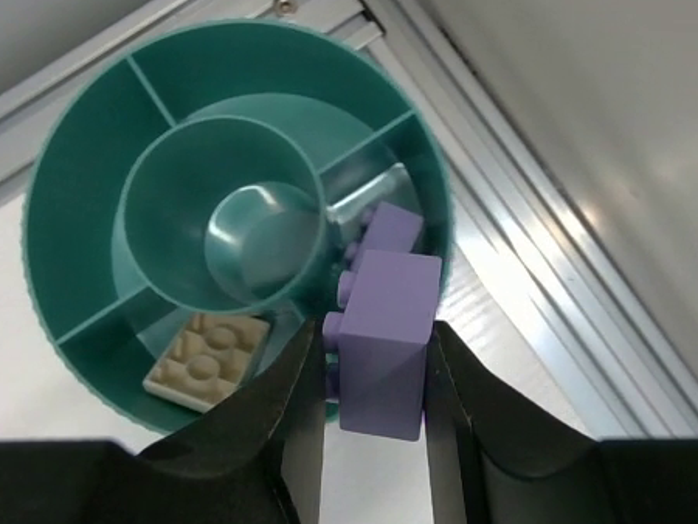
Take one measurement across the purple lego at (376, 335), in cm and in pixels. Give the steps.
Physical size ≈ 4.3 cm
Edges: (363, 433), (389, 251)
Size in pixels = sqrt((389 - 363)^2 + (433 - 251)^2) = 184 px
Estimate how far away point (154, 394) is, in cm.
22.4
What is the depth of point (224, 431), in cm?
8.0
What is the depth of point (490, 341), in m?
0.301
